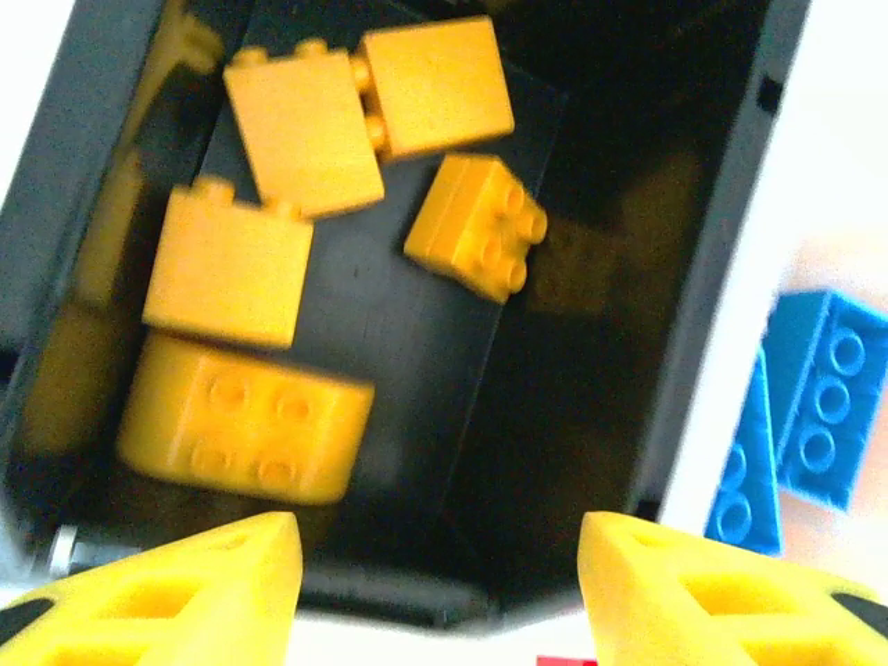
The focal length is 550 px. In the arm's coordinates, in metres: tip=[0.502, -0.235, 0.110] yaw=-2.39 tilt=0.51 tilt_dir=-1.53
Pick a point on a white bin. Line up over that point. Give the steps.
White bin: pixel (847, 139)
Going straight down, the gripper lands at: (362, 449)
Gap right in the image ≈ 0.176 m
Gap up in the image ≈ 0.097 m
Image right, in the arm's axes = (cos(yaw), sin(yaw)) = (cos(-2.39), sin(-2.39)) = (-0.731, -0.683)
Image up, in the arm's axes = (-sin(yaw), cos(yaw)) = (0.683, -0.731)
Move = gap right × image right + gap up × image up = 0.176 × (-0.731, -0.683) + 0.097 × (0.683, -0.731) = (-0.062, -0.191) m
New position = tip + move = (0.502, -0.235) + (-0.062, -0.191) = (0.440, -0.426) m
Length of the move = √((-0.062)² + (-0.191)²) = 0.201 m
Lined up already (within 0.02 m)? 0.201 ≥ 0.02, so no
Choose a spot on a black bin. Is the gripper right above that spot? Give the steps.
Black bin: pixel (583, 348)
Going straight down, the gripper lands at: (362, 449)
Gap right in the image ≈ 0.046 m
Gap up in the image ≈ 0.029 m
Image right, in the arm's axes = (cos(yaw), sin(yaw)) = (cos(-2.39), sin(-2.39)) = (-0.731, -0.683)
Image up, in the arm's axes = (-sin(yaw), cos(yaw)) = (0.683, -0.731)
Move = gap right × image right + gap up × image up = 0.046 × (-0.731, -0.683) + 0.029 × (0.683, -0.731) = (-0.014, -0.053) m
New position = tip + move = (0.502, -0.235) + (-0.014, -0.053) = (0.488, -0.288) m
Length of the move = √((-0.014)² + (-0.053)²) = 0.055 m
Lined up (within 0.02 m)? 0.055 ≥ 0.02, so no
